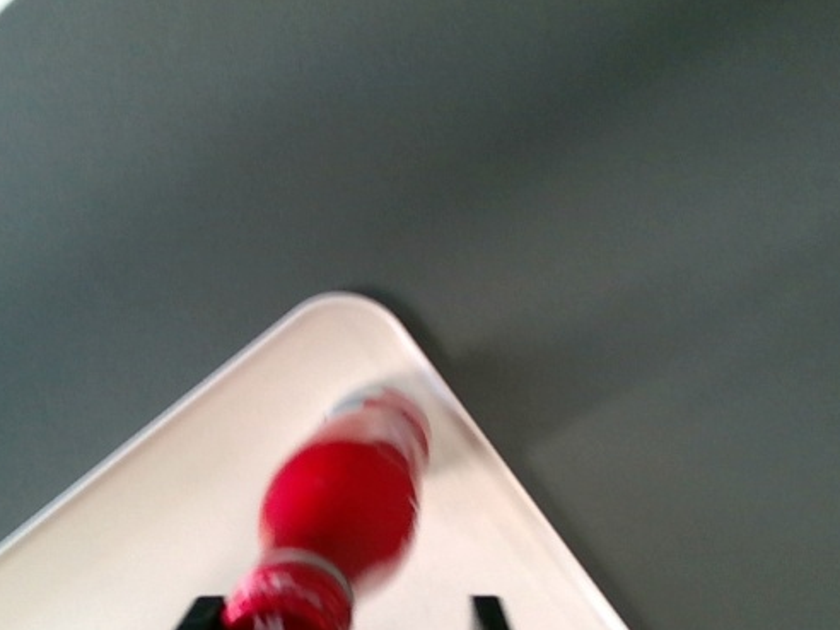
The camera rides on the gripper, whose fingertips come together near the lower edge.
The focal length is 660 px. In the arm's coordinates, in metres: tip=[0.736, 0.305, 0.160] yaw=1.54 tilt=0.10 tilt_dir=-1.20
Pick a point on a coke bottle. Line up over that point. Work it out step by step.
Coke bottle: pixel (321, 543)
Going straight down, the gripper lands at: (340, 626)
Error right in the picture: about -0.006 m
Error up in the picture: about 0.017 m
Picture right, in the arm's axes = (cos(yaw), sin(yaw)) = (cos(1.54), sin(1.54)) = (0.031, 1.000)
Picture up, in the arm's axes = (-sin(yaw), cos(yaw)) = (-1.000, 0.031)
Move = error right * picture right + error up * picture up = -0.006 * (0.031, 1.000) + 0.017 * (-1.000, 0.031) = (-0.017, -0.005) m
Goal = tip + move = (0.736, 0.305) + (-0.017, -0.005) = (0.719, 0.300) m
Distance to move = sqrt((-0.017)^2 + (-0.005)^2) = 0.018 m
Lined up before moving (within 0.02 m)? 0.018 < 0.02, so yes
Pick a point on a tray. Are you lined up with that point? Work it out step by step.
Tray: pixel (84, 572)
Going straight down, the gripper lands at: (340, 626)
Error right in the picture: about -0.164 m
Error up in the picture: about -0.065 m (measured parallel to the ground, though from here the point appears above the landing spot)
Picture right, in the arm's axes = (cos(yaw), sin(yaw)) = (cos(1.54), sin(1.54)) = (0.031, 1.000)
Picture up, in the arm's axes = (-sin(yaw), cos(yaw)) = (-1.000, 0.031)
Move = error right * picture right + error up * picture up = -0.164 * (0.031, 1.000) + (-0.065) * (-1.000, 0.031) = (0.060, -0.166) m
Goal = tip + move = (0.736, 0.305) + (0.060, -0.166) = (0.796, 0.139) m
Distance to move = sqrt(0.060^2 + (-0.166)^2) = 0.177 m
Lined up (within 0.02 m)? 0.177 >= 0.02, so no
